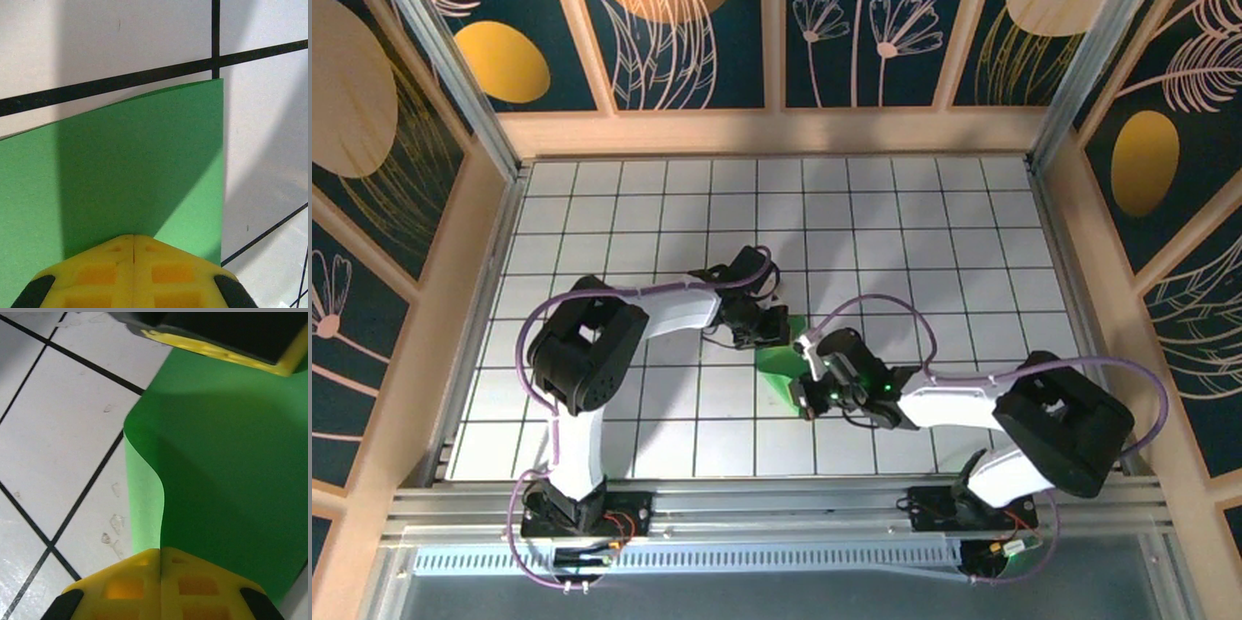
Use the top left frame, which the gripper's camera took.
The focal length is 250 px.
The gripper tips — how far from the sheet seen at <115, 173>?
1.3 inches
